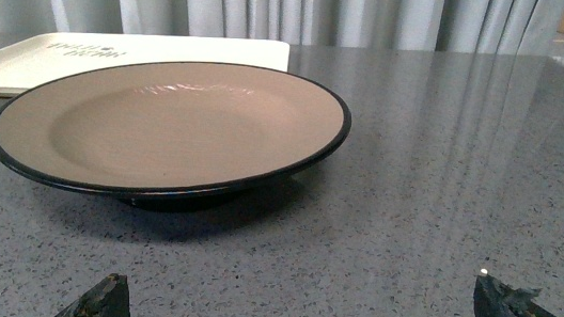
How far is it, along the gripper's heading, from the fingertips to the plate at <163, 130>? Reply in plain English.
8.7 in in the pointing direction.
Which direction and how far sideways to align the fingertips with the plate at <163, 130>? Reply in plain English.
For the plate at <163, 130>: 3.1 in to the left.
